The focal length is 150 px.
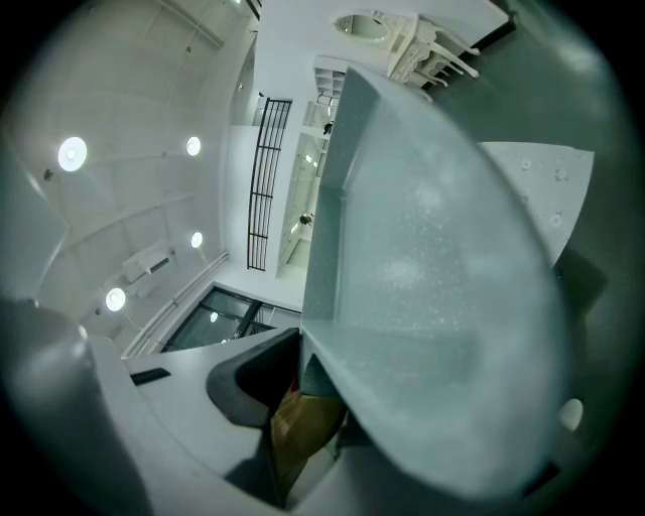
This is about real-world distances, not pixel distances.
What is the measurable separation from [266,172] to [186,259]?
4.176 meters

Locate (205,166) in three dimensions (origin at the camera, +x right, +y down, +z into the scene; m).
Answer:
(-4.040, -3.154, 4.044)

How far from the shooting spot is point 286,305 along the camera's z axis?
5479 millimetres

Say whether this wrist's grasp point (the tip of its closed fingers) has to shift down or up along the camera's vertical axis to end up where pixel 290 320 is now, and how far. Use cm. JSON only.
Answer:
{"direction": "down", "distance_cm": 227.5}

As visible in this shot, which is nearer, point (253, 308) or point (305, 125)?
point (305, 125)

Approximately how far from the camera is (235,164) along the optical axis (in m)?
4.441

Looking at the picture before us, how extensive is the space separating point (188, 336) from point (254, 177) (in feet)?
18.549

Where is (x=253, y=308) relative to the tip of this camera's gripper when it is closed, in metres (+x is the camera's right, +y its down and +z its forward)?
(-2.504, 1.845, 5.075)

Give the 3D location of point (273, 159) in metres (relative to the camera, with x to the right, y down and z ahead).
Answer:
(-1.543, -3.155, 4.288)

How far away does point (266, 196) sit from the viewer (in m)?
4.891

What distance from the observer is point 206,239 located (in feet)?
16.879

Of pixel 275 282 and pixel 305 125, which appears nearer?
pixel 305 125

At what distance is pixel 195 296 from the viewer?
4.334 meters

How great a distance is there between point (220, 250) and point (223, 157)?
3800mm

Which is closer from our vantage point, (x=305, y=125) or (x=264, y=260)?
(x=305, y=125)

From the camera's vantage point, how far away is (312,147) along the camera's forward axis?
5.403 metres

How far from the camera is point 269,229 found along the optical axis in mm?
5374

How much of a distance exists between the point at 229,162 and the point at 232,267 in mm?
4238

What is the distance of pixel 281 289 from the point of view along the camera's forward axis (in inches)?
233.07

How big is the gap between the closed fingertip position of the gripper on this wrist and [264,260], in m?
6.522

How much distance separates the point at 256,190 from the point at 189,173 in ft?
7.978

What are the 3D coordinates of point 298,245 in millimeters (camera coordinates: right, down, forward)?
(-1363, -727, 9014)

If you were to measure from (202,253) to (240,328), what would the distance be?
3302 mm

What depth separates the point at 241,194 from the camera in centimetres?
492.0
